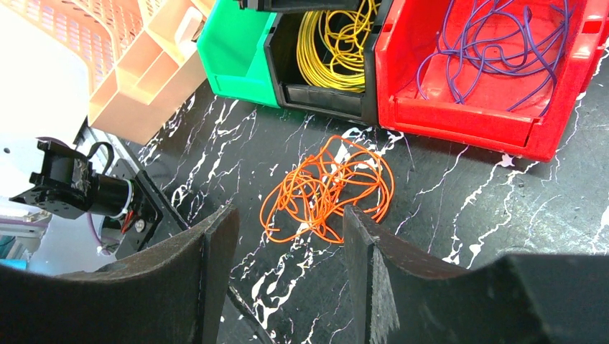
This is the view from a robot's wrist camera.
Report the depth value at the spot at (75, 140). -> About 71.6 cm.
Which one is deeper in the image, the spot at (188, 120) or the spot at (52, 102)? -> The spot at (52, 102).
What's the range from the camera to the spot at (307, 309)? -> About 28.4 cm.
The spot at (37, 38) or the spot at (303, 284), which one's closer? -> The spot at (303, 284).
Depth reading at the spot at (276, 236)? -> About 32.6 cm.
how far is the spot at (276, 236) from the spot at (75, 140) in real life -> About 65.2 cm.
